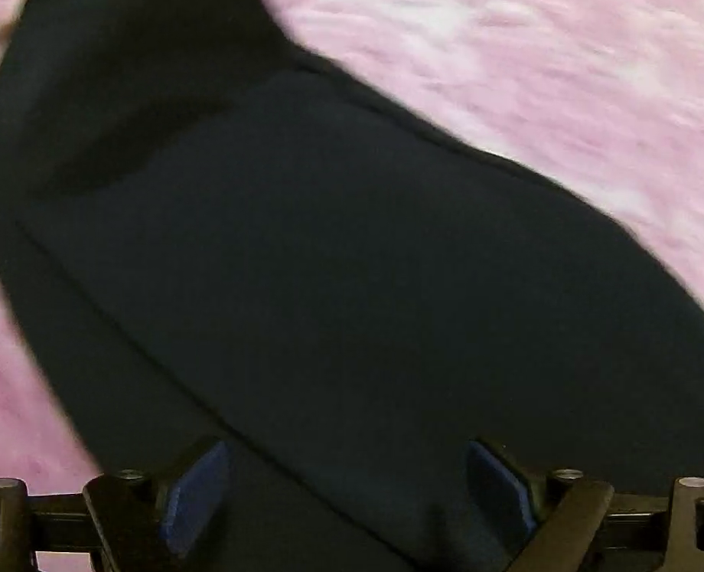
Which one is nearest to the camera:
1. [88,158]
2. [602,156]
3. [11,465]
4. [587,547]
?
[587,547]

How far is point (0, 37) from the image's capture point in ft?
0.844

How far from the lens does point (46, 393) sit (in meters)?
0.186

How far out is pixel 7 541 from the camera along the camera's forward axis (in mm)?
59

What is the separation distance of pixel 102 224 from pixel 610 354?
0.221 meters

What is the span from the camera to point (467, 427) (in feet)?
0.672

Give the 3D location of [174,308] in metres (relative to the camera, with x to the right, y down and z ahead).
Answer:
(-0.067, 0.008, 0.208)

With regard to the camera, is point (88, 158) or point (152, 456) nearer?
point (152, 456)

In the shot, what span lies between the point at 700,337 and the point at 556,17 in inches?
8.71

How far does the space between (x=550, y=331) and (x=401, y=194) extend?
8.6 cm

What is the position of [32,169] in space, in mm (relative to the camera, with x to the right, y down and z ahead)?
(-142, -53, 222)

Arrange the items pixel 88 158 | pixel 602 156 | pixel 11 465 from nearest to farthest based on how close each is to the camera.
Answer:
pixel 11 465, pixel 88 158, pixel 602 156

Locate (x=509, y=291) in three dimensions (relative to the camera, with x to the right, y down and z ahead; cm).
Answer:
(6.6, 0.2, 23.3)

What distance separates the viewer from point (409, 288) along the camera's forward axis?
227mm

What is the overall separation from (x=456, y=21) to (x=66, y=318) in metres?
0.263

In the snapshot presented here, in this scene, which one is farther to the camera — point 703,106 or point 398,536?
point 703,106

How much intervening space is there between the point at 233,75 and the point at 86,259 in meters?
0.116

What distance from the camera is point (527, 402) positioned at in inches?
8.37

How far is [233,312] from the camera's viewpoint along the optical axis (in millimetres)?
212

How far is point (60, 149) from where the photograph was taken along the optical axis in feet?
0.744

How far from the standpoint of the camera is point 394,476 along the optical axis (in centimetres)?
19.1

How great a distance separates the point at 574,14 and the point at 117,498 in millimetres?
381
